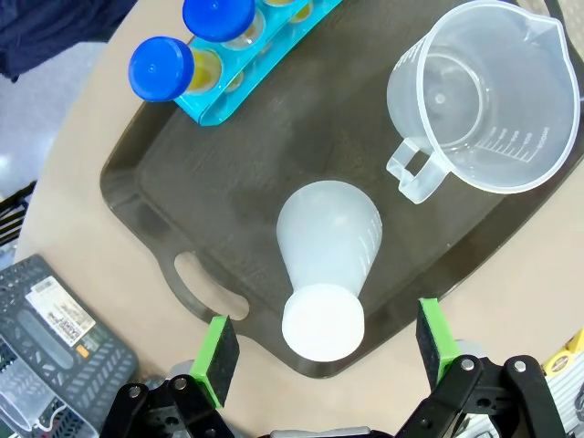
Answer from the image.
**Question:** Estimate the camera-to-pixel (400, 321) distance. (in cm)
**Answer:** About 27.2 centimeters.

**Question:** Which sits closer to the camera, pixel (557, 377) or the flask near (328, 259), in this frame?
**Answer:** The flask near (328, 259).

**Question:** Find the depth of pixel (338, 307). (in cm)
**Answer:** About 14.0 centimeters.

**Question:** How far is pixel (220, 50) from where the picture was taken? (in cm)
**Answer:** About 18.3 centimeters.

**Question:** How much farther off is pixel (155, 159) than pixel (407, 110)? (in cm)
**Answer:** About 11.5 centimeters.

